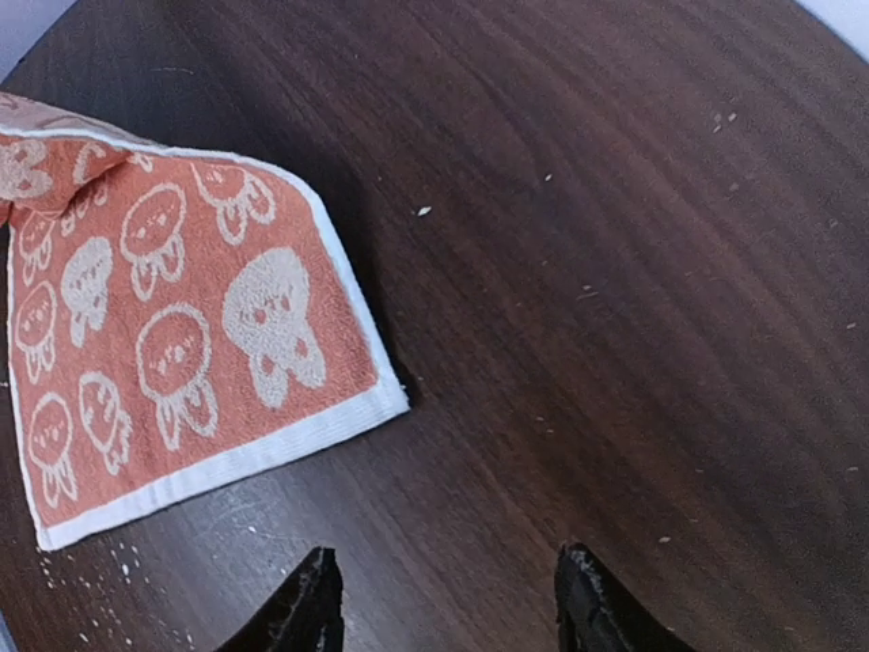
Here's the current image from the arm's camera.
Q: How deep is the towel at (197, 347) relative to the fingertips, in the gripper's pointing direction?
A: 10.4 cm
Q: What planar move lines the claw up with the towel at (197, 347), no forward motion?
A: left by 11.1 cm, then up by 0.2 cm
